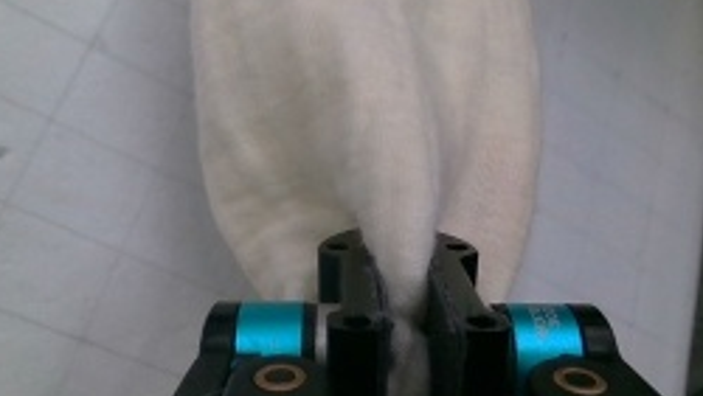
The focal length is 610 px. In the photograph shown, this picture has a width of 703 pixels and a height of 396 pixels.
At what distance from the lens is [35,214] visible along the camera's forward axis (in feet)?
0.396

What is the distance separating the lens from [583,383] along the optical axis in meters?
0.070

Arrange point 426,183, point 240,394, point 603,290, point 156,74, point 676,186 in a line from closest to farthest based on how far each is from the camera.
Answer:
point 240,394 → point 426,183 → point 156,74 → point 603,290 → point 676,186

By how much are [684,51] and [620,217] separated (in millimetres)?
80

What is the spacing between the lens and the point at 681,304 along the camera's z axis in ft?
0.662

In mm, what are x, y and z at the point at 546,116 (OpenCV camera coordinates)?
(60, -25, 194)

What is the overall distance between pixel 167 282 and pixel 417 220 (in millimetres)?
64

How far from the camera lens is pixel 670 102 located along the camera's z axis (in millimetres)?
224

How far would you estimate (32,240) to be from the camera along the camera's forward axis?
0.119 metres

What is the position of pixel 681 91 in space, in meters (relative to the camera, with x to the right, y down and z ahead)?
(0.120, -0.038, 0.229)

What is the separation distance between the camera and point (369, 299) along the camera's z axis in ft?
0.262

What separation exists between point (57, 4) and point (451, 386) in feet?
0.381

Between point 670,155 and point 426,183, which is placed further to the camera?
point 670,155

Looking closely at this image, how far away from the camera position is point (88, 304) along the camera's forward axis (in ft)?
0.396

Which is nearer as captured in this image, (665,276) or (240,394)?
(240,394)

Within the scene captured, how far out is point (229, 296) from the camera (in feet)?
0.440

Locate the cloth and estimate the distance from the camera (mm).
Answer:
(369, 96), 90 mm

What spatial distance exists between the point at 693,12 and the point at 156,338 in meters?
0.231
